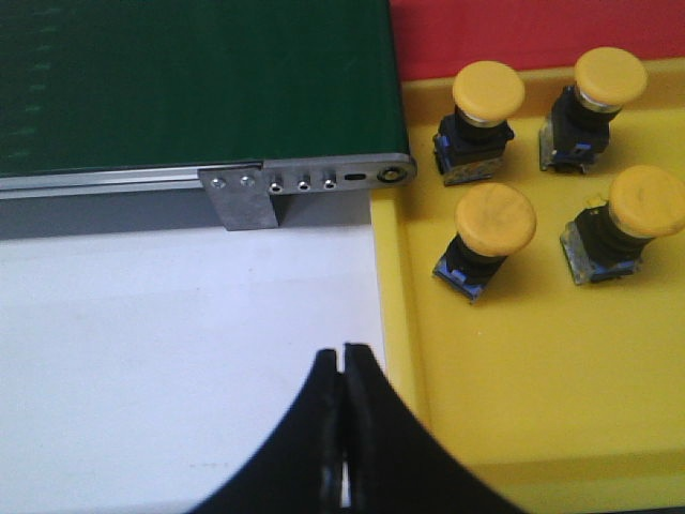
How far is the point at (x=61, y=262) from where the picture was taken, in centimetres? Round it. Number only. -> 33
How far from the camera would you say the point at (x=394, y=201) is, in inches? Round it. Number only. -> 12
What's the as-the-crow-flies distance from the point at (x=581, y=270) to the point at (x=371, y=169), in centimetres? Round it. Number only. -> 13
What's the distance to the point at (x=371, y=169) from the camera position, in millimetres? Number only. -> 277
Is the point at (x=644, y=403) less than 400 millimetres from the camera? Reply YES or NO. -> YES.
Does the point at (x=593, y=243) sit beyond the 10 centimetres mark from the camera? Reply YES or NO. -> YES.
